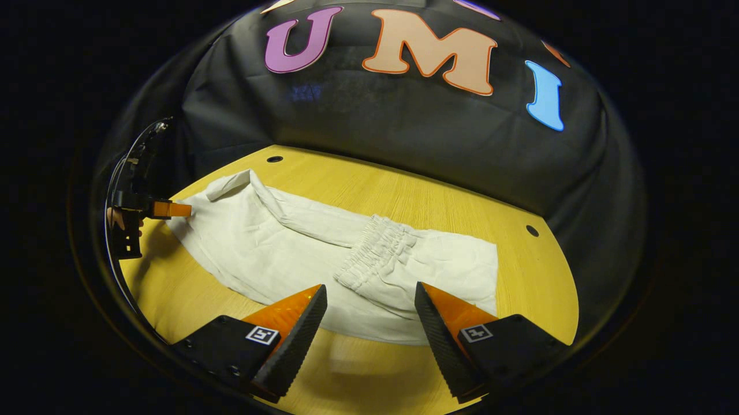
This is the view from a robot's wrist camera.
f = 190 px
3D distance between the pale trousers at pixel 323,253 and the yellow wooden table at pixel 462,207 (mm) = 389
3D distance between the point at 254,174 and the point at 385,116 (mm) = 387
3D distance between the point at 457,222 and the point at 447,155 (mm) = 236
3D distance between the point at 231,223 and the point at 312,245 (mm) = 169
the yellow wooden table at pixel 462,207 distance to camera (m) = 0.466
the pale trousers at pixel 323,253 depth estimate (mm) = 269
